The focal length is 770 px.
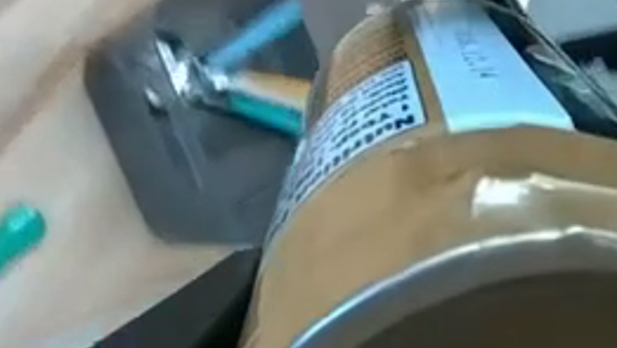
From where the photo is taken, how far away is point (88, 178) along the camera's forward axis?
16.68 inches

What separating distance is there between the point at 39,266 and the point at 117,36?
13.2 cm

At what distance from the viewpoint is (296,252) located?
7.8cm

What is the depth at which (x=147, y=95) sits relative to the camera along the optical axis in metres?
0.391

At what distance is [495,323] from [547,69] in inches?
1.86

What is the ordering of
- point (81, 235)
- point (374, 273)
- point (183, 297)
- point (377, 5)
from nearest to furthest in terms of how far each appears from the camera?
point (374, 273), point (183, 297), point (81, 235), point (377, 5)

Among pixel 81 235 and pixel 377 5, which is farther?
pixel 377 5

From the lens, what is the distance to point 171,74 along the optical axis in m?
0.399

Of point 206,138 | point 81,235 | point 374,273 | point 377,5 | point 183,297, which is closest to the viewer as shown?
point 374,273

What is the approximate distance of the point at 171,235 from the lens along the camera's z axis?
1.479ft

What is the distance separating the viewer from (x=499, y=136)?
79 millimetres

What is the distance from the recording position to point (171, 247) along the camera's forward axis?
1.489ft

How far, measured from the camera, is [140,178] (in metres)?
0.426

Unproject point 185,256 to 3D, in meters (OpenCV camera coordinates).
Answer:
(-0.070, 0.048, 0.460)

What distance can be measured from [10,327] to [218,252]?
0.128 m

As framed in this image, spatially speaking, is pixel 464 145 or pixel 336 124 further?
pixel 336 124

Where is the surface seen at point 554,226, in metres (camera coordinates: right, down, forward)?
(0.021, 0.004, 0.063)

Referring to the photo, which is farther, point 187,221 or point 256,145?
point 256,145

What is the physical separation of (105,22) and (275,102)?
11.6cm

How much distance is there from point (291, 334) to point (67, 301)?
1.198 feet

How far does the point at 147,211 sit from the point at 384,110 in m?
0.356

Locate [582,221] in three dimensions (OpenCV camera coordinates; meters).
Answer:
(0.024, 0.004, 0.064)

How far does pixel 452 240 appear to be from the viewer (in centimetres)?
6.4
